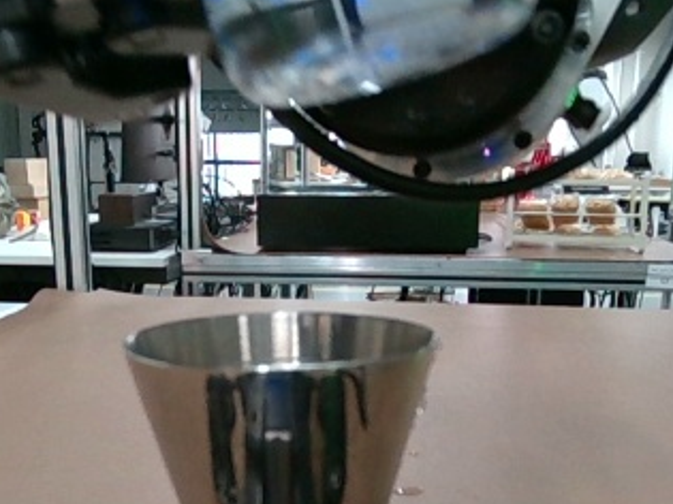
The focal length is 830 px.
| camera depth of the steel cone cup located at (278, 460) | 10.8cm |
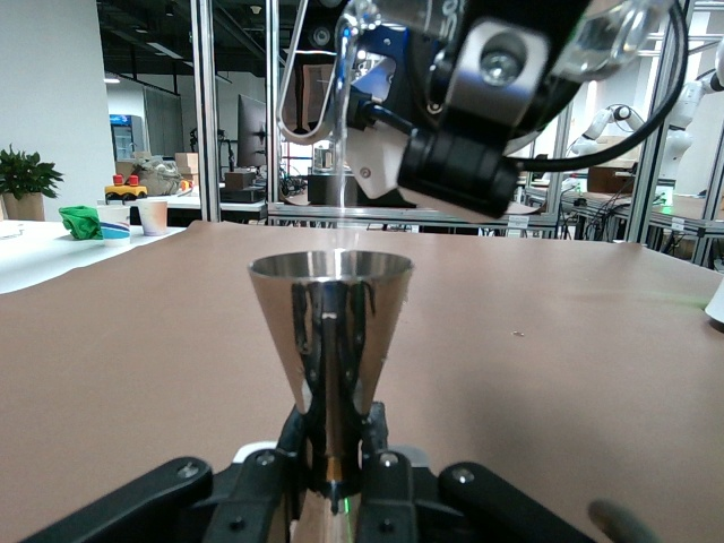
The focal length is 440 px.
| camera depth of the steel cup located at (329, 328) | 11.2cm |
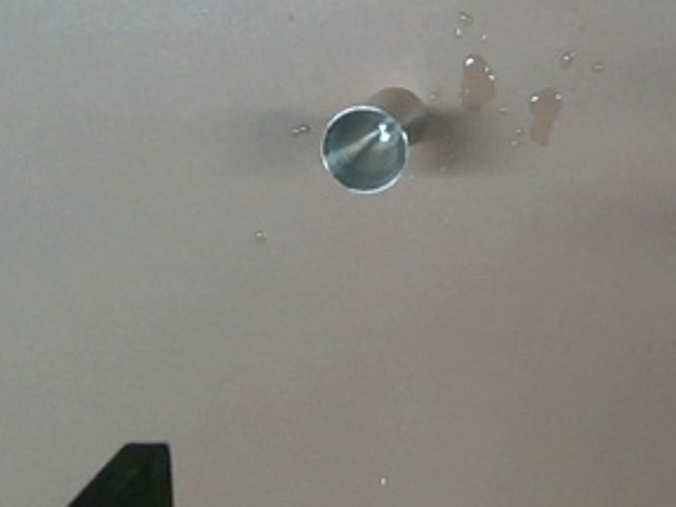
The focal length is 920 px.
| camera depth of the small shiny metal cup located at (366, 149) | 51.8cm |
